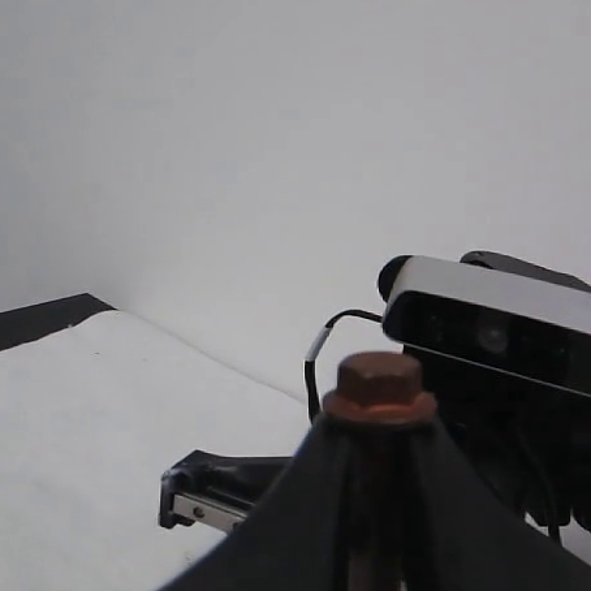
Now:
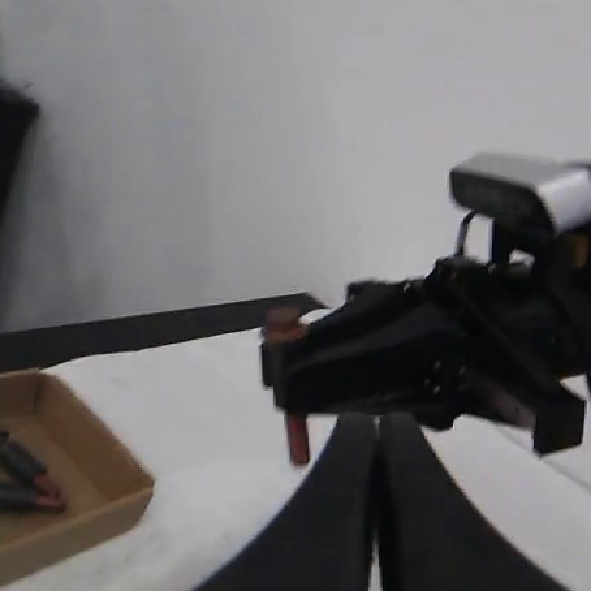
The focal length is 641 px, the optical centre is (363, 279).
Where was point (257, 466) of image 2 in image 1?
[31, 521]
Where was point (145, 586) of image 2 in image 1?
out of view
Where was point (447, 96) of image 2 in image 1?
[228, 58]
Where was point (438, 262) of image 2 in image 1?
moved
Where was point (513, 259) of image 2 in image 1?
moved
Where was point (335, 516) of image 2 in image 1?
on the gripper
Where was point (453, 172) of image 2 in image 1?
moved
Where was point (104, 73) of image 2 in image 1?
out of view
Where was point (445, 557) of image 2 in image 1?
on the gripper
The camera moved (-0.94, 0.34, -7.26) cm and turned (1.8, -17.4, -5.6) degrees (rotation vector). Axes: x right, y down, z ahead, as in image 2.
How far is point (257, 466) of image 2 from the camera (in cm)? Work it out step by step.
Same point in image 1: (31, 521)
Lens distortion: small
Corrected for the turn = (31, 521) rotated by (-1.8, 17.4, 5.6) degrees = (228, 496)
Disparity in y = 496 - 466 = 30 px
Pixels from centre = 496 - 279 = 217 px
Depth = (focal length * move down - pixels from centre * move ahead) / disparity = (641 * 0.34 - 217 * (-7.26)) / 30 = (217.94 - (-1575.42)) / 30 = 1793.36 / 30 = 59.8 cm
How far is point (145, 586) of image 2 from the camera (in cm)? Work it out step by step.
Same point in image 1: out of view, so can't triangulate
Depth ≈ 43.8 cm
